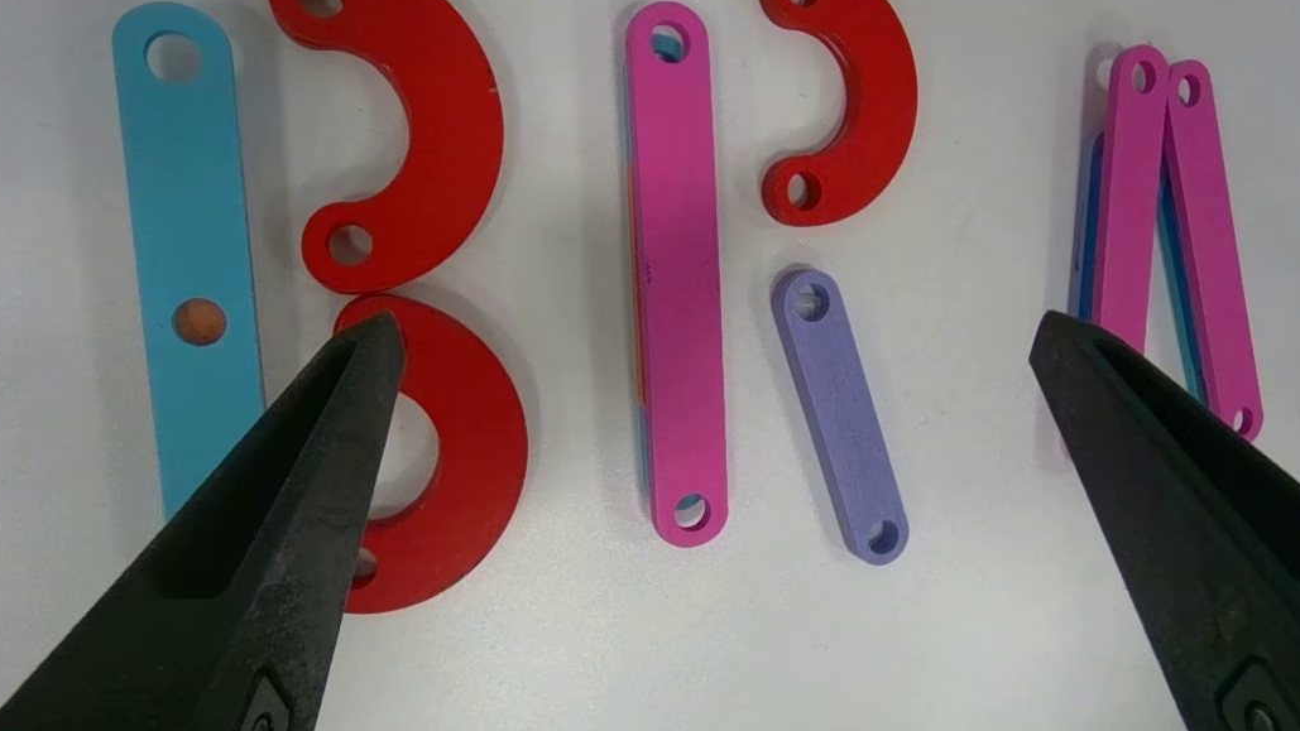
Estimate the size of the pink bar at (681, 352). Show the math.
Real size: about 13.2 cm
Edges: (665, 2), (691, 546)
Size in the image = sqrt((691 - 665)^2 + (546 - 2)^2) = 545 px
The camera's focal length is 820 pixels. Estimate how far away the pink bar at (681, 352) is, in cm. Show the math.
Depth = focal length * real size / size in the image = 820 * 13.2 / 545 = 19.9 cm
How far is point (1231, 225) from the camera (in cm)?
26.1
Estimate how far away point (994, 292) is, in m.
0.24
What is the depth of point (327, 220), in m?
0.17
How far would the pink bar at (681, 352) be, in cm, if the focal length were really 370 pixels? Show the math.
Depth = focal length * real size / size in the image = 370 * 13.2 / 545 = 9.0 cm
